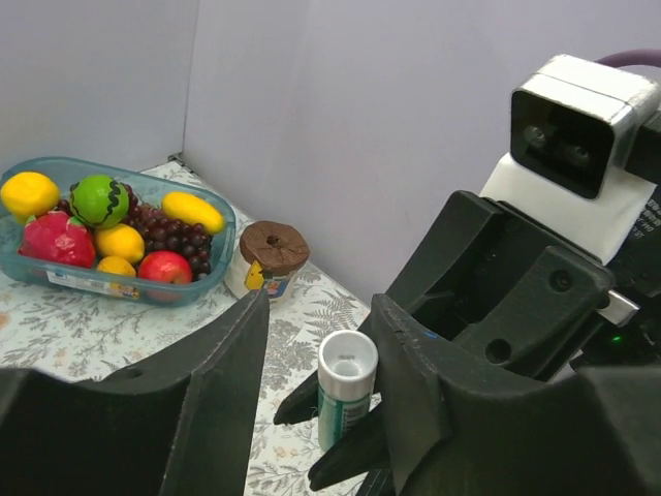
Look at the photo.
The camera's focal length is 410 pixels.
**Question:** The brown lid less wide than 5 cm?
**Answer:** nope

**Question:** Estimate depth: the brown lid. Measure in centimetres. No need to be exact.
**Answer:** Looks like 67 cm.

